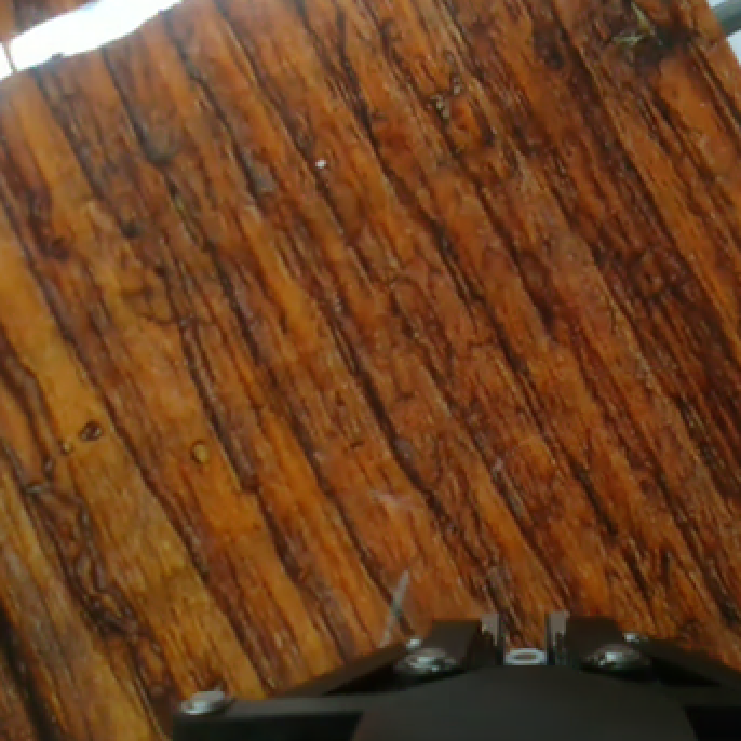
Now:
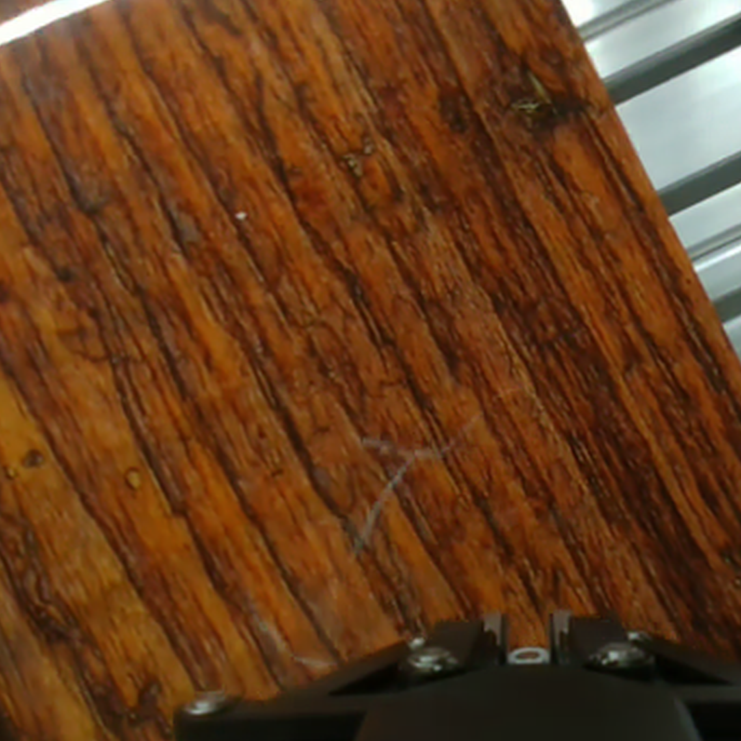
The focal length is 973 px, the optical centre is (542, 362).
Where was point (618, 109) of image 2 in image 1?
[730, 39]
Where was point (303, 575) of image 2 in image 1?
[384, 558]
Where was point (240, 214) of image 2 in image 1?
[320, 162]
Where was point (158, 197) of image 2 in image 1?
[232, 145]
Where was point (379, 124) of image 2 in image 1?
[468, 62]
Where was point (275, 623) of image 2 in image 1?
[353, 611]
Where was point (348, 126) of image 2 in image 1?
[436, 65]
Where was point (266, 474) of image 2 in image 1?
[345, 445]
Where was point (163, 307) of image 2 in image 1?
[235, 264]
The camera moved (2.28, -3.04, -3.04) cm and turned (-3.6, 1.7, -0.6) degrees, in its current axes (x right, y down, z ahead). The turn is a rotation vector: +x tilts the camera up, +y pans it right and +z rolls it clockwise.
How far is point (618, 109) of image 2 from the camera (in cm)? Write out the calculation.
Same point in image 1: (730, 39)
Lens distortion: small
Without the rotation = (730, 39) rotated by (3.6, -1.7, 0.6) degrees = (708, -27)
Parallax in y = -27 - 109 = -136 px
Pixels from centre = -27 - 362 = -389 px
Depth = (focal length * move down - pixels from centre * move ahead) / parallax = (973 * (-3.04) - (-389) * (-3.04)) / (-136) = (-2957.92 - 1182.56) / (-136) = -4140.48 / (-136) = 30.4 cm
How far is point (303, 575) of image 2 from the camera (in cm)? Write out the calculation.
Same point in image 1: (384, 558)
Lens distortion: small
Without the rotation = (384, 558) rotated by (3.6, -1.7, 0.6) degrees = (354, 494)
Parallax in y = 494 - 575 = -81 px
Pixels from centre = 494 - 362 = 132 px
Depth = (focal length * move down - pixels from centre * move ahead) / parallax = (973 * (-3.04) - 132 * (-3.04)) / (-81) = (-2957.92 - (-401.28)) / (-81) = -2556.64 / (-81) = 31.6 cm
